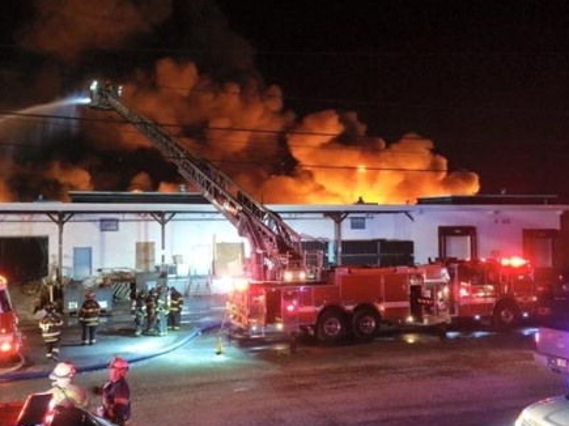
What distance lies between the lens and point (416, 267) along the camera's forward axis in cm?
1804

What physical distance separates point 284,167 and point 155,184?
772 centimetres

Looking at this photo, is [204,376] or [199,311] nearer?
[204,376]

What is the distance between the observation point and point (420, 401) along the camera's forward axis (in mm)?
10366

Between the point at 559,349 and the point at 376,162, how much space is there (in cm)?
3280

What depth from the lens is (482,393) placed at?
1080 cm

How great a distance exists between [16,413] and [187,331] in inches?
504

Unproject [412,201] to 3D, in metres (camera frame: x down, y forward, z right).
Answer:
(-0.62, 39.48, 7.19)

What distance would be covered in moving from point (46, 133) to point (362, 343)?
30147 millimetres

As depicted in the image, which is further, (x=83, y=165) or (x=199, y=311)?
(x=83, y=165)

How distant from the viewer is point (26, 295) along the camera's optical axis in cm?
2367

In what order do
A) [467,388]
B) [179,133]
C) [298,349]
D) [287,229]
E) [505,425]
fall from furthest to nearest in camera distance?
[179,133]
[287,229]
[298,349]
[467,388]
[505,425]

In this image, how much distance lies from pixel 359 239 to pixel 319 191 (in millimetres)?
10772

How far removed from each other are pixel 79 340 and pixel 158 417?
26.6 ft

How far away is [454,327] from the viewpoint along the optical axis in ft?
63.3

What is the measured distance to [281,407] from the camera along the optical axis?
10.2 metres

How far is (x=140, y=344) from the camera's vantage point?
53.6 feet

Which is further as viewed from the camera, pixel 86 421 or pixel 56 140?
pixel 56 140

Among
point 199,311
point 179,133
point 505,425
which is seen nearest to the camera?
point 505,425

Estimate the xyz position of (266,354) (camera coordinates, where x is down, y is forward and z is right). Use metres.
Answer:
(3.02, 15.05, -0.39)

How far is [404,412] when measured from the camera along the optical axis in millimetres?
9740

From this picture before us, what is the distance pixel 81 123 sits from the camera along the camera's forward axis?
135ft

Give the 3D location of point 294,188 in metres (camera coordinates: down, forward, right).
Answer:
(-1.33, 38.84, 0.58)
